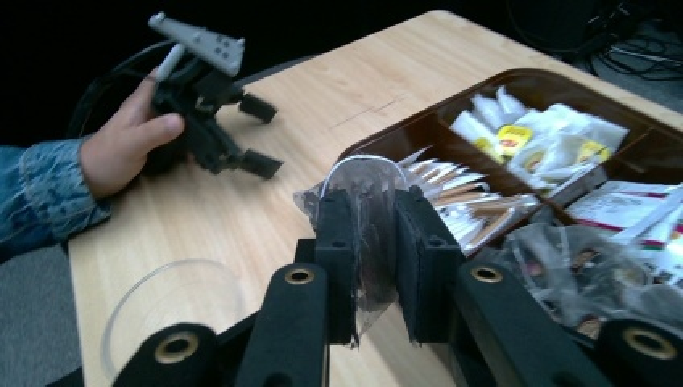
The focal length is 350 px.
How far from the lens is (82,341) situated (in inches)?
10.67

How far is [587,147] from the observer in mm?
295

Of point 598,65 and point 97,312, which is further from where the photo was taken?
point 598,65

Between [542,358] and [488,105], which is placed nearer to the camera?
[542,358]

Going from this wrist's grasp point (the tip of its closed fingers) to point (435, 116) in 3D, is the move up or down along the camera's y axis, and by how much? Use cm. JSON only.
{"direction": "up", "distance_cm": 7.7}

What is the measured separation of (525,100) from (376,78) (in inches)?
7.48

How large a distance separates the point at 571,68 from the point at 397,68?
22.1 centimetres

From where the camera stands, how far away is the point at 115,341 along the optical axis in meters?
0.268

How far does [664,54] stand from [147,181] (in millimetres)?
2087

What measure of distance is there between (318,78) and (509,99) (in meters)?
0.248

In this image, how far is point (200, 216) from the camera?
0.341 metres

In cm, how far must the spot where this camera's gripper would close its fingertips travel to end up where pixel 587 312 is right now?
17.4

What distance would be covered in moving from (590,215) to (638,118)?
10.4cm

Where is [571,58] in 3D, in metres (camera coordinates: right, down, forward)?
(1.007, -0.588, 1.520)

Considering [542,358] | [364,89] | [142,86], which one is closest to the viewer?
[542,358]

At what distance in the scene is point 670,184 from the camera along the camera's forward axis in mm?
289

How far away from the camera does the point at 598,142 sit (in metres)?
0.309

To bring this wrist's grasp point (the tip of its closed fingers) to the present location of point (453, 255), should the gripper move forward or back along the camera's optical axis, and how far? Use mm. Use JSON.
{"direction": "back", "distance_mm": 36}

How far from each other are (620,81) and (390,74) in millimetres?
1516

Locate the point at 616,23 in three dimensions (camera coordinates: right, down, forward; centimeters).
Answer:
(121.2, -74.8, 153.2)

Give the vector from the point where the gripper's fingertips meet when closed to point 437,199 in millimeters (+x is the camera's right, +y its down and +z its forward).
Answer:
(68, -2, 165)

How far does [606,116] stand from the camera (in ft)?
1.021

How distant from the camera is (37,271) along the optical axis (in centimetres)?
116.0

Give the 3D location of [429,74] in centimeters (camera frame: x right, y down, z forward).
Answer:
(11.7, -15.6, 46.2)

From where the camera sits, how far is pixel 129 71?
0.982ft

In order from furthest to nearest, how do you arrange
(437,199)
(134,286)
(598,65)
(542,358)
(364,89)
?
(598,65), (364,89), (134,286), (437,199), (542,358)

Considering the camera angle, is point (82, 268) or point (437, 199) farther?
point (82, 268)
